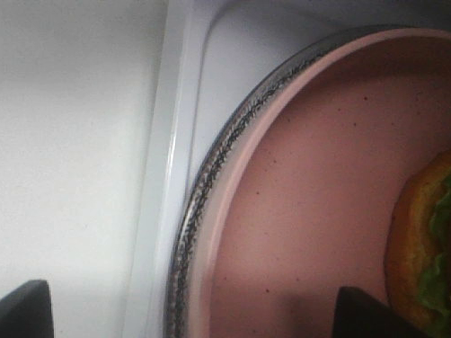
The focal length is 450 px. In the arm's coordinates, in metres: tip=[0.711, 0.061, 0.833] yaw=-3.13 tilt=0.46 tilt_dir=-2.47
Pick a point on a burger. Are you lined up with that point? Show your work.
Burger: pixel (439, 242)
Spot straight below the gripper: (150, 276)
Offset right in the picture ≈ 0.102 m
Offset up in the picture ≈ 0.011 m
Picture right, in the arm's axes = (cos(yaw), sin(yaw)) = (cos(-3.13), sin(-3.13)) = (-1.000, -0.012)
Picture up, in the arm's axes = (-sin(yaw), cos(yaw)) = (0.012, -1.000)
Move = offset right * picture right + offset up * picture up = 0.102 * (-1.000, -0.012) + 0.011 * (0.012, -1.000) = (-0.102, -0.012) m
New position = tip + move = (0.711, 0.061) + (-0.102, -0.012) = (0.609, 0.049) m
Distance to move = sqrt((-0.102)^2 + (-0.012)^2) = 0.103 m
Lined up (within 0.02 m)? 0.103 >= 0.02, so no
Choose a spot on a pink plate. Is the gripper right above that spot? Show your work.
Pink plate: pixel (296, 226)
Spot straight below the gripper: (150, 276)
Offset right in the picture ≈ 0.057 m
Offset up in the picture ≈ 0.016 m
Picture right, in the arm's axes = (cos(yaw), sin(yaw)) = (cos(-3.13), sin(-3.13)) = (-1.000, -0.012)
Picture up, in the arm's axes = (-sin(yaw), cos(yaw)) = (0.012, -1.000)
Move = offset right * picture right + offset up * picture up = 0.057 * (-1.000, -0.012) + 0.016 * (0.012, -1.000) = (-0.057, -0.017) m
New position = tip + move = (0.711, 0.061) + (-0.057, -0.017) = (0.654, 0.044) m
Distance to move = sqrt((-0.057)^2 + (-0.017)^2) = 0.059 m
Lined up (within 0.02 m)? 0.059 >= 0.02, so no
